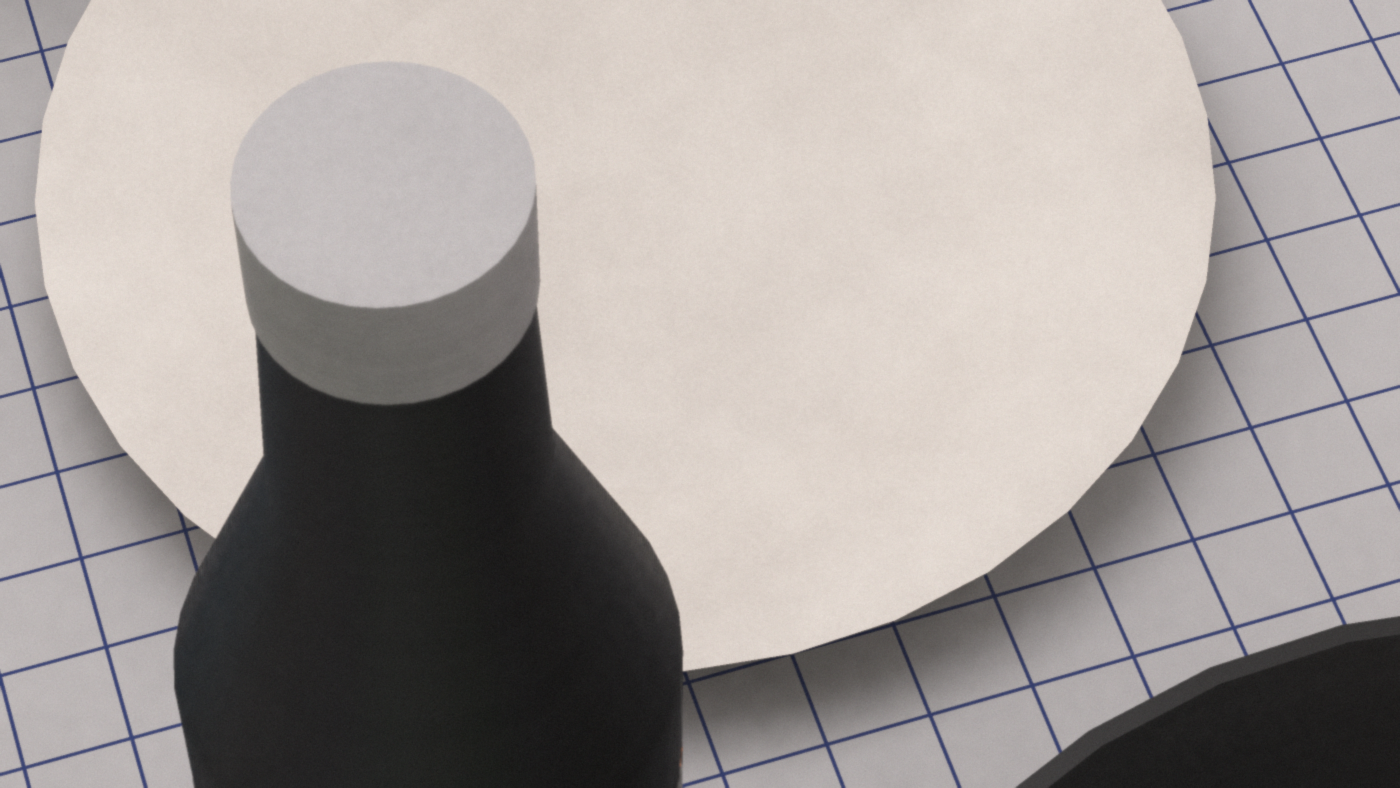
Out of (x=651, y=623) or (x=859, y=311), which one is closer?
(x=651, y=623)

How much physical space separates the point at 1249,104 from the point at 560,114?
119 mm

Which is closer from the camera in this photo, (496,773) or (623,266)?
(496,773)

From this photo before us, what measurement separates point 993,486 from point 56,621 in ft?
0.491

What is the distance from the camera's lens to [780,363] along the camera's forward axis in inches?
25.61

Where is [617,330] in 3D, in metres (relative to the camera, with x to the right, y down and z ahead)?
(-0.014, -0.010, 0.654)

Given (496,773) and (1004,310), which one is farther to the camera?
(1004,310)

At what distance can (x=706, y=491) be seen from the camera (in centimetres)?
63.5

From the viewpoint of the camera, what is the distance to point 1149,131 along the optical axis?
662mm

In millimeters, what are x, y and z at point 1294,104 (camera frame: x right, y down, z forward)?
(103, -50, 686)

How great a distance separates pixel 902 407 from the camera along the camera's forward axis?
2.110 feet

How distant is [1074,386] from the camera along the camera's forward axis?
2.085 ft

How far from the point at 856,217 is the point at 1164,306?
57 mm

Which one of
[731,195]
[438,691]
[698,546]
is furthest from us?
[731,195]

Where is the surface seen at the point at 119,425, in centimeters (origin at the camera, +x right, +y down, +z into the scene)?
(-9.2, 0.5, 62.6)

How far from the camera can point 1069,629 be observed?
62.8cm

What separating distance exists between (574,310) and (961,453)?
0.233ft

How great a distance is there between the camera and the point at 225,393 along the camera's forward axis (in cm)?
63.6

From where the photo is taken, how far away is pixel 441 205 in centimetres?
38.7

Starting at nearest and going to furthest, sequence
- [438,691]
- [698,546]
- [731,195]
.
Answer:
[438,691] < [698,546] < [731,195]

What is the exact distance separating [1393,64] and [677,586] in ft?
0.556

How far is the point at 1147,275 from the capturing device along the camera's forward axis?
646mm

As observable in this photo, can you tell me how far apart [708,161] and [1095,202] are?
0.066 metres
